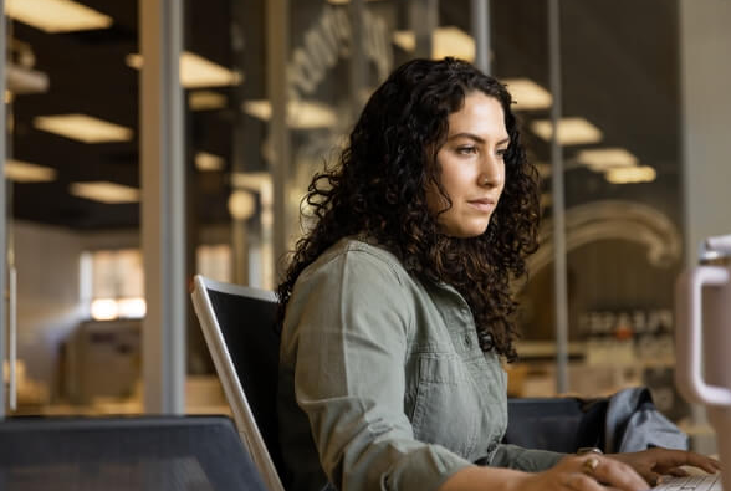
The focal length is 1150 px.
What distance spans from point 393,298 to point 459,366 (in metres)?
0.16

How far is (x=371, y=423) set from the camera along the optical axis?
3.98 ft

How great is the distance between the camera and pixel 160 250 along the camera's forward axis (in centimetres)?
434

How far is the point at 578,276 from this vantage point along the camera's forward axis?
497 cm

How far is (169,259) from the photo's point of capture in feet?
14.2

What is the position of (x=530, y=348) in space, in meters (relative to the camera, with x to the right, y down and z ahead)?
(0.72, 0.45, 5.02)

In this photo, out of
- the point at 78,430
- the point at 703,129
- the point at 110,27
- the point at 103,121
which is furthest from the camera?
the point at 103,121

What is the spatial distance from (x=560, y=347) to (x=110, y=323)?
46.7 feet

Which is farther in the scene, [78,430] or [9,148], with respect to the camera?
[9,148]

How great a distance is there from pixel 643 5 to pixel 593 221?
3.11ft

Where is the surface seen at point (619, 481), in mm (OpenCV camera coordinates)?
(217, 201, 976)

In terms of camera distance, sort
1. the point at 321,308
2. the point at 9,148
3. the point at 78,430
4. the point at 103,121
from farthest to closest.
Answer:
the point at 103,121
the point at 9,148
the point at 321,308
the point at 78,430

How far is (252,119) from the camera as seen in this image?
5.74 meters

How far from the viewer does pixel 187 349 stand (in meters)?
4.70

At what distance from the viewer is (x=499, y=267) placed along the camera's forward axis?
70.7 inches

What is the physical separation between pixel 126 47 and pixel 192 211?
423 centimetres

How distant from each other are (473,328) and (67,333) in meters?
17.8

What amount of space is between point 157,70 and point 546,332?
1.99m

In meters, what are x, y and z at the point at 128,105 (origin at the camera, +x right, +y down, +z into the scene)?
(-2.39, -1.42, 11.63)

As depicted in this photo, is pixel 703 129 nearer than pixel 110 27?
Yes

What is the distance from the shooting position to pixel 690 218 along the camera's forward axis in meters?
4.70

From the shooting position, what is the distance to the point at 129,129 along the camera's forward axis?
41.8 ft

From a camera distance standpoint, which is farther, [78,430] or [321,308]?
[321,308]
